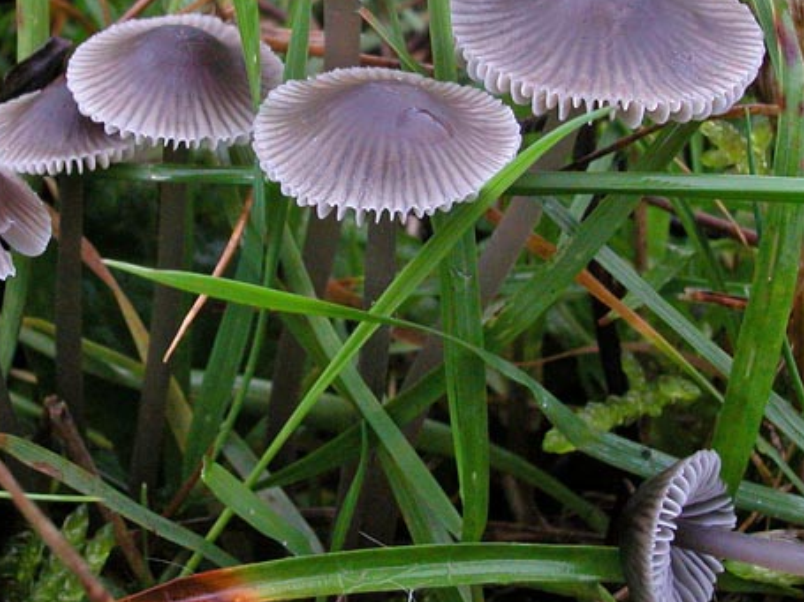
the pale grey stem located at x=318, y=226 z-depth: 0.136 m
